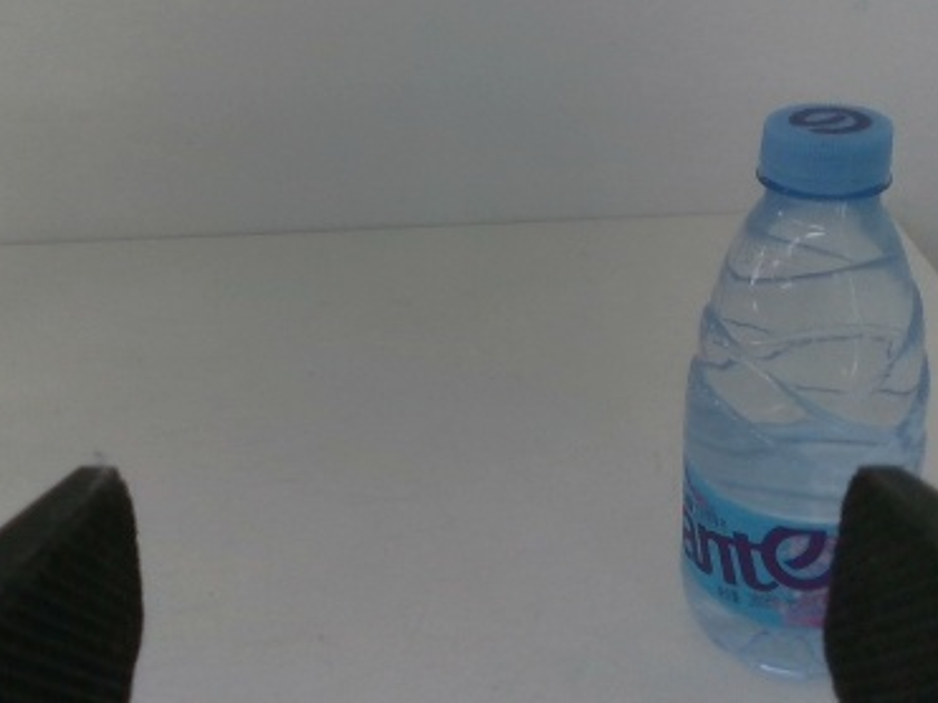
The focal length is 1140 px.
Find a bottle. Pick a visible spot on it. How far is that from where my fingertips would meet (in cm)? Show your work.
Where the fingertips would meet: pixel (488, 551), depth ≈ 11.9 cm
Bottle: pixel (810, 370), depth ≈ 28.9 cm
Ahead = object depth - fingertip depth = 28.9 - 11.9 = 17.0 cm
Right of the fingertips ≈ 9.1 cm
Down from the fingertips ≈ 0.0 cm
Straight-line distance = sqrt(ahead^2 + right^2 + down^2) = sqrt(17.0^2 + 9.1^2 + 0.0^2) = 19.3 cm
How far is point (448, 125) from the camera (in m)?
0.625
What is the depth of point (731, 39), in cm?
59.8
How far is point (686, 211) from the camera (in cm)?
64.3
